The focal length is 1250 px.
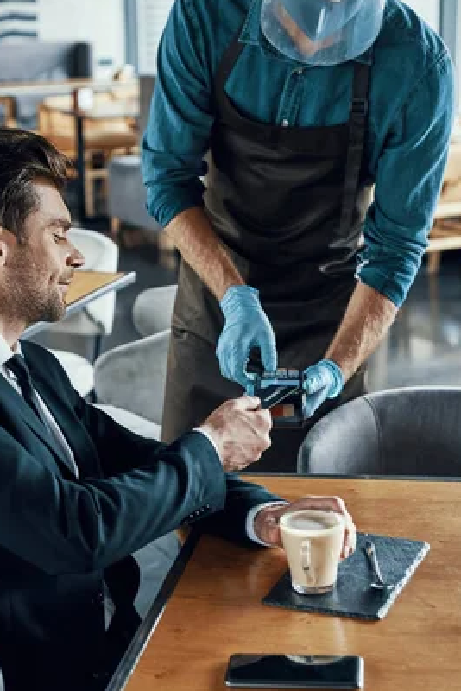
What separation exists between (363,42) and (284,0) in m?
0.15

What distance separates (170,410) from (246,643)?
1.01 metres

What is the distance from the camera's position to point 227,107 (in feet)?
7.31

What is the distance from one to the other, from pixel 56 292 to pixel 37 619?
435 millimetres

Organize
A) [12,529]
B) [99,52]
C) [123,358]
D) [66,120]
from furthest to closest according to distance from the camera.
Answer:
[99,52] > [66,120] > [123,358] > [12,529]

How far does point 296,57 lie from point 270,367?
518mm

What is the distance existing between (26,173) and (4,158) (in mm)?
36

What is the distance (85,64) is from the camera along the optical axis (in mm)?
12351

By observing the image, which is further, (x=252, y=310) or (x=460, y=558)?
(x=252, y=310)

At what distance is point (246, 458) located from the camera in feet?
5.59

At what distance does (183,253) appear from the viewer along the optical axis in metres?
2.30

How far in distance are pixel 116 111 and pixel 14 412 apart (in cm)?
767

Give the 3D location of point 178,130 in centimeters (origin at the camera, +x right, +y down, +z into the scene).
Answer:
(-9, -39, 224)

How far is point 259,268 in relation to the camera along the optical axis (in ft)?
7.53

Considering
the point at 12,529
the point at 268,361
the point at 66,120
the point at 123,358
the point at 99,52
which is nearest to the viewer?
the point at 12,529

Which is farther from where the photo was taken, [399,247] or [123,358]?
[123,358]

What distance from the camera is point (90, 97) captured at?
27.8 feet

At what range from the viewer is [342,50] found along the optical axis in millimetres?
2056

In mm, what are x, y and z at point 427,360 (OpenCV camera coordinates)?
(861, 64, 5524)

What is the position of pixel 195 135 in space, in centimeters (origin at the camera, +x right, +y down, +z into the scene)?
(-6, -38, 226)

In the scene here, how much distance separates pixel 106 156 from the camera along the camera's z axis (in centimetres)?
956

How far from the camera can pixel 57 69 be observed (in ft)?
40.5

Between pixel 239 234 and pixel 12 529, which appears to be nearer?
pixel 12 529
